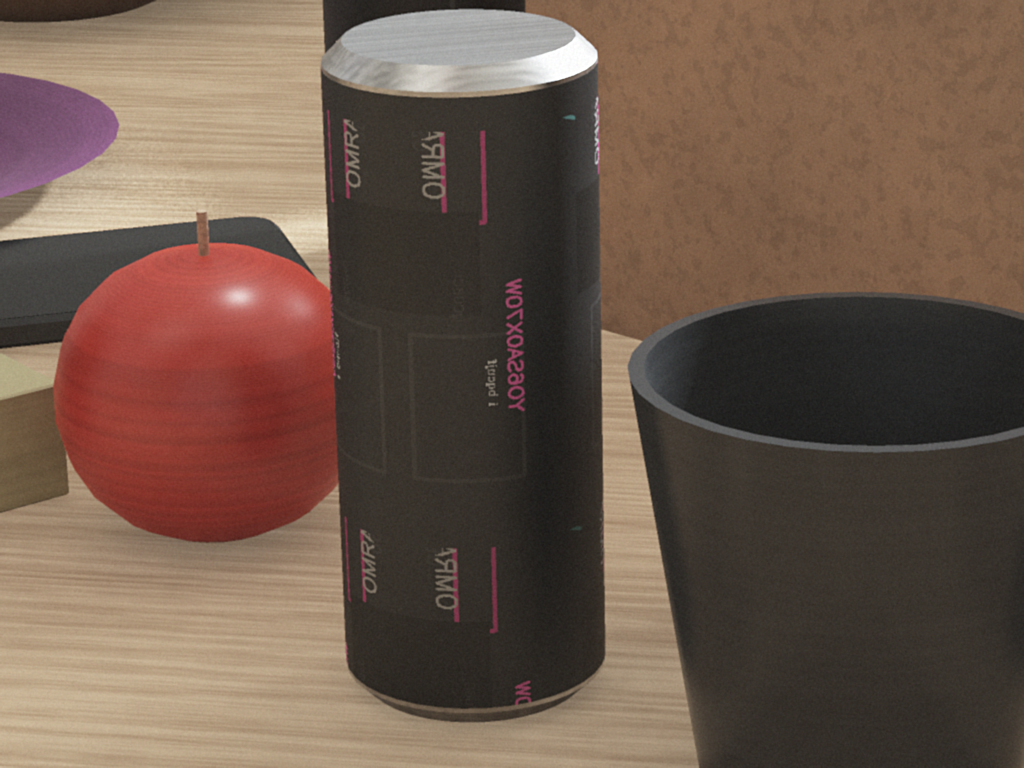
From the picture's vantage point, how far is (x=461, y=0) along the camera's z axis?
86.5cm

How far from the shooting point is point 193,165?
3.353 ft

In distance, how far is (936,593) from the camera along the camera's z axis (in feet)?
1.832

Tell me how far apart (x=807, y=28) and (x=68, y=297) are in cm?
22.1

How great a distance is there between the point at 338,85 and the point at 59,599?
157 mm

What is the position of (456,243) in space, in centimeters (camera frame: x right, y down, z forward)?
(-1.0, -2.6, 59.8)

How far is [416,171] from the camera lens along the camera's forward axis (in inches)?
23.40

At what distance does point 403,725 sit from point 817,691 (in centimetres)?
10.2

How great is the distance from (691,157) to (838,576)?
281 millimetres

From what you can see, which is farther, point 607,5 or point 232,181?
point 232,181

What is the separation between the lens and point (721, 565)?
56.8 cm

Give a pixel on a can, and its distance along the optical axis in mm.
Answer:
(467, 359), 606 mm

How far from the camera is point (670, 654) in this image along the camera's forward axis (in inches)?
26.16

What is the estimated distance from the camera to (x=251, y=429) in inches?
27.26

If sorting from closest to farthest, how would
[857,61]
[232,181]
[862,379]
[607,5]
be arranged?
1. [862,379]
2. [857,61]
3. [607,5]
4. [232,181]

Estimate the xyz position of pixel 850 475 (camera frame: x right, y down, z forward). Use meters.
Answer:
(0.058, 0.016, 0.546)

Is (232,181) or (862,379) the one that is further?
(232,181)

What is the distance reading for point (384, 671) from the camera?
63.5 cm
